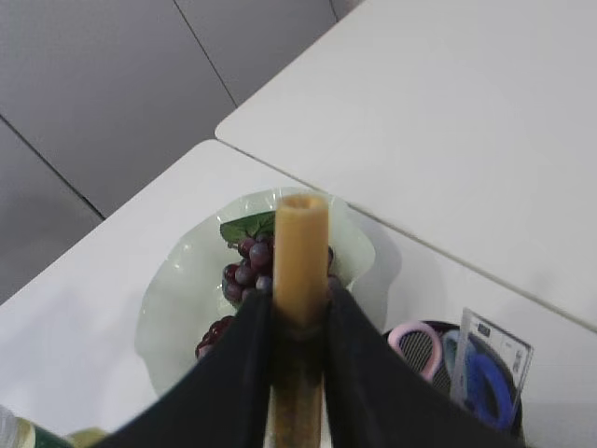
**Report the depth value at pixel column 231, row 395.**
Looks like 7.3 cm.

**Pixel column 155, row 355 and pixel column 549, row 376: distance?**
Somewhere around 30.0 cm.

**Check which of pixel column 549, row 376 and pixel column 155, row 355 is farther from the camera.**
That's pixel column 155, row 355.

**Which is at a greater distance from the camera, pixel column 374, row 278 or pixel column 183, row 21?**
Pixel column 183, row 21.

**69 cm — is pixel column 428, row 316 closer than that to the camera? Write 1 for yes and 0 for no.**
1

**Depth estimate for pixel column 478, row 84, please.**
Approximately 54.9 cm.

